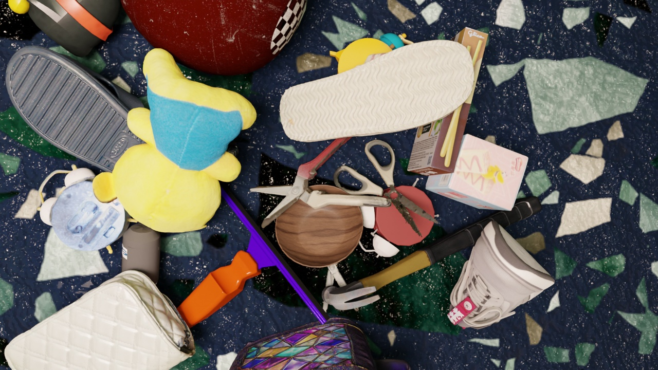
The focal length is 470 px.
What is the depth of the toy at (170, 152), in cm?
55.5
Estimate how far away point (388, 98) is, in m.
0.601
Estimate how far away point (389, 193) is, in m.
0.639
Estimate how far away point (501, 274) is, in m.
0.549
